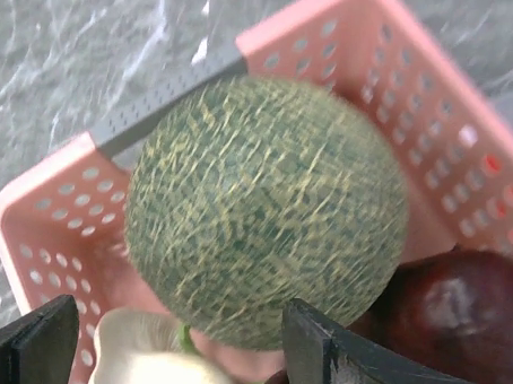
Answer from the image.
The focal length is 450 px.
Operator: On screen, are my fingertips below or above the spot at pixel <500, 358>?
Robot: above
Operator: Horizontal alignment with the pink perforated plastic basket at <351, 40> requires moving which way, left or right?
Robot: right
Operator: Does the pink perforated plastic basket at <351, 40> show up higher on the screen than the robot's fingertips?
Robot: yes
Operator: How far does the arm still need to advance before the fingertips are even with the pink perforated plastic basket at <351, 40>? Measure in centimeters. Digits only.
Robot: 13.5
